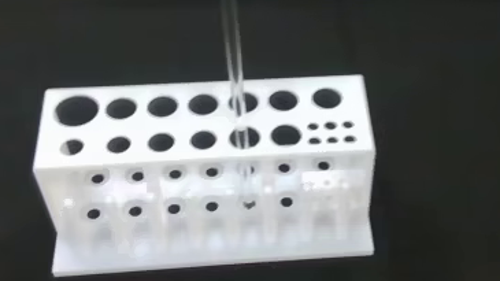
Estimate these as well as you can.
width check, the rack at x=200, y=178 vs 300 millimeters: is it wider
Answer yes or no.
=> no
I'd like the distance from the camera to the rod at x=229, y=40. In mm, please.
=> 522 millimeters
length the rack at x=200, y=178 please
In mm, please.
=> 228 millimeters
